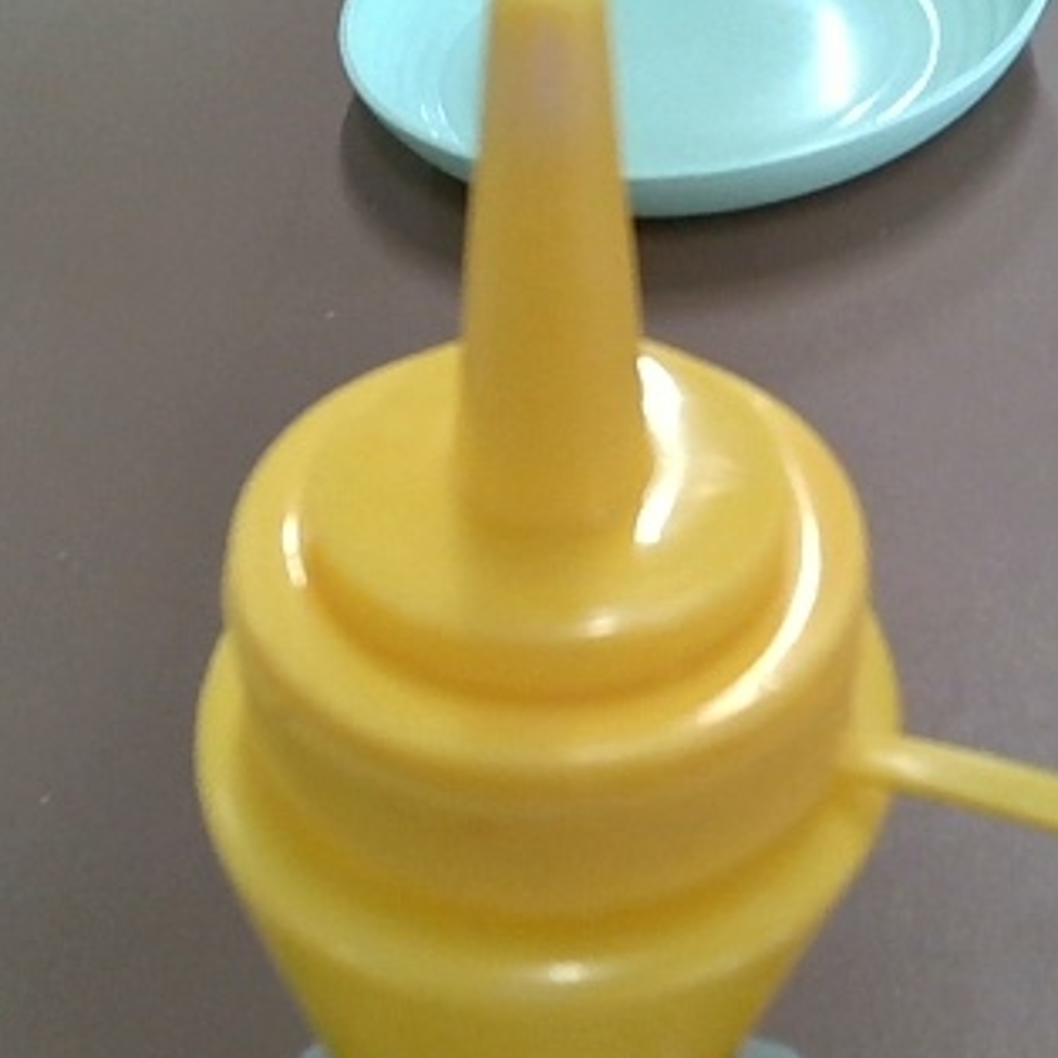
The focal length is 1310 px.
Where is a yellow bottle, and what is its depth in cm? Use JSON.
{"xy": [547, 675], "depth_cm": 6.9}
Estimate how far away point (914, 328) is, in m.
0.297
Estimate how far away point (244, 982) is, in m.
0.216
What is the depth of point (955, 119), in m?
0.323
